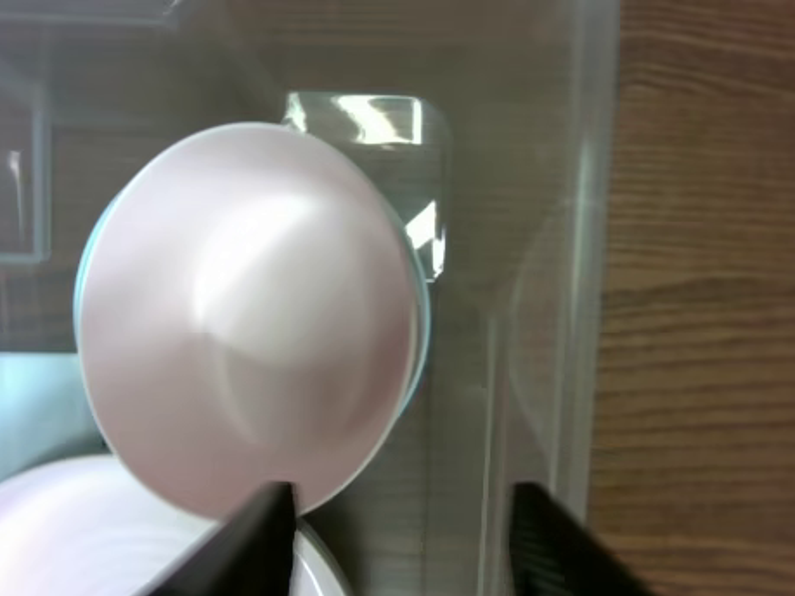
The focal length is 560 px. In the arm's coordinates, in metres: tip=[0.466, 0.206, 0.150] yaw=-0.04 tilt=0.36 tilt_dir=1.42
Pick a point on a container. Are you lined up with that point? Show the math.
Container: at (19, 97)
Spot straight below the gripper: (383, 394)
Gap right in the picture ≈ -0.155 m
Gap up in the picture ≈ 0.114 m
Picture right, in the arm's axes = (cos(yaw), sin(yaw)) = (cos(-0.04), sin(-0.04)) = (0.999, -0.040)
Picture up, in the arm's axes = (-sin(yaw), cos(yaw)) = (0.040, 0.999)
Move = gap right · picture right + gap up · picture up = -0.155 · (0.999, -0.040) + 0.114 · (0.040, 0.999) = (-0.150, 0.120) m
Goal = tip + move = (0.466, 0.206) + (-0.150, 0.120) = (0.316, 0.326) m
Distance to move = √((-0.150)² + 0.120²) = 0.192 m
Lined up (within 0.02 m)? 0.192 ≥ 0.02, so no
